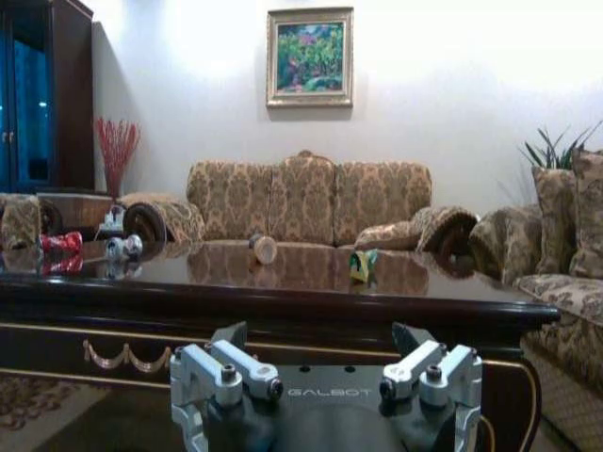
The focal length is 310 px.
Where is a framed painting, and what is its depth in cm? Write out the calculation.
Location: (311, 56)
Endpoints: (268, 57), (352, 57)
Size in the image = 352 - 268 = 84 px
True size ≈ 75.1 cm
Distance from the camera = focal length × true size / size in the image = 310 × 75.1 / 84 = 277.2 cm
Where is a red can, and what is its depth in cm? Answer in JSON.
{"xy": [70, 242], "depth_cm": 106.0}
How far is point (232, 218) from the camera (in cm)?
246.3
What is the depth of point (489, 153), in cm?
250.4
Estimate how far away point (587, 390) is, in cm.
93.4
